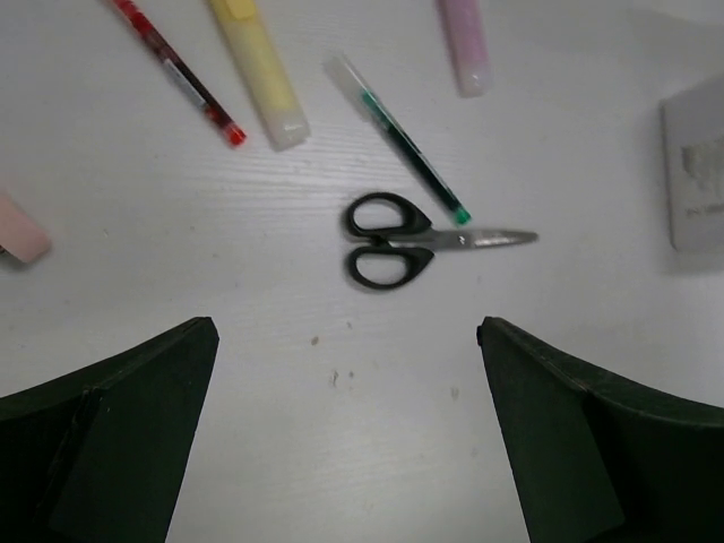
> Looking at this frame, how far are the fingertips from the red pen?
0.190 m.
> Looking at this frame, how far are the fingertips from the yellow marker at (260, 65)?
0.189 m.
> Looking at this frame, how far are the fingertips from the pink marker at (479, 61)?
0.258 m.
